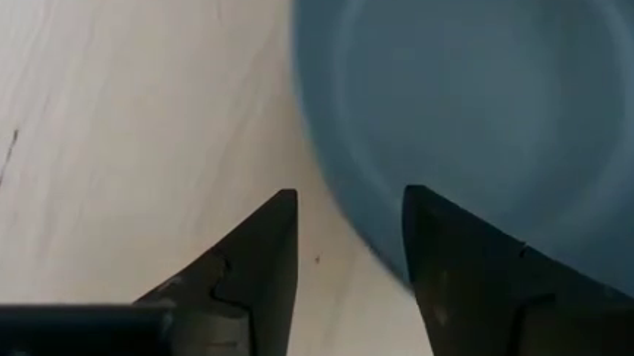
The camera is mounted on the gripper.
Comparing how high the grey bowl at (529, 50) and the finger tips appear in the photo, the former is higher.
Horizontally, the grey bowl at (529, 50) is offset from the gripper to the right.
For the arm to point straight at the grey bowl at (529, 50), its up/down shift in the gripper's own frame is 2.4 cm up.
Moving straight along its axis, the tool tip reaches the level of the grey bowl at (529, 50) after 7.3 cm.
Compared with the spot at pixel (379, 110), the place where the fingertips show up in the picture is lower.
